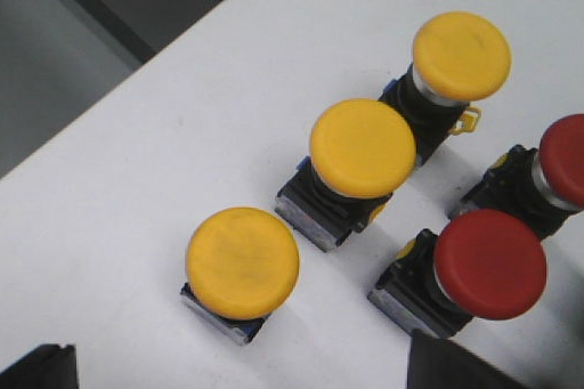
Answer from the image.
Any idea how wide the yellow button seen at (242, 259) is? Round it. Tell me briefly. 4 centimetres wide.
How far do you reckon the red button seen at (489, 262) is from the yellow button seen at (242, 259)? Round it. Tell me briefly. Straight line: 8 centimetres.
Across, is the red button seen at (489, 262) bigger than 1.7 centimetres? yes
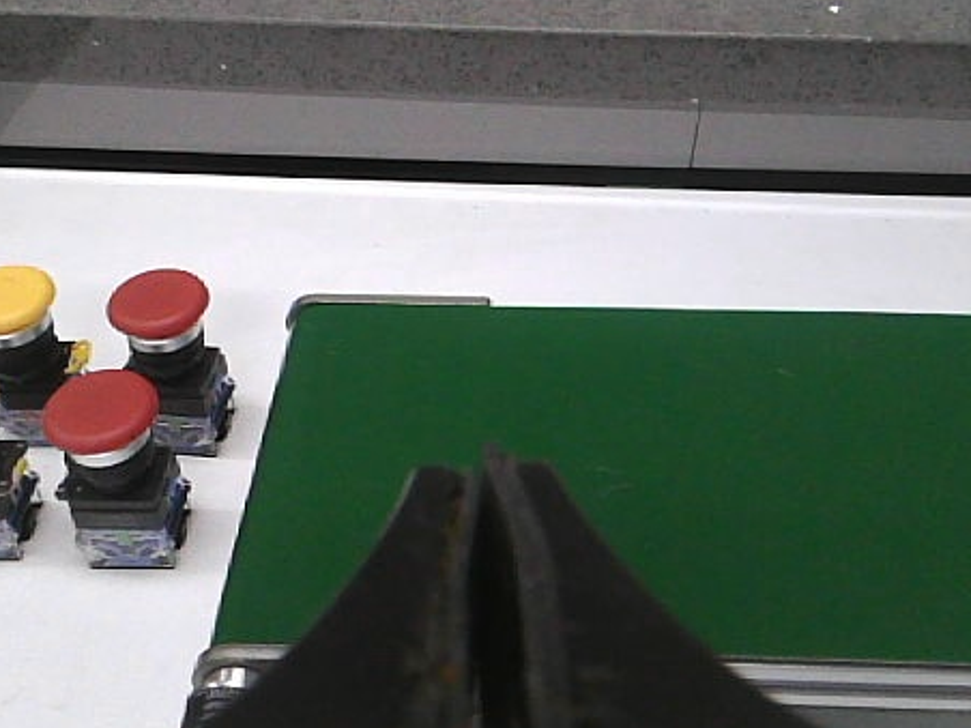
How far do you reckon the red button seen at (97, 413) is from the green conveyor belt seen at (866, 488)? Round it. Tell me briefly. Straight line: 26 centimetres.
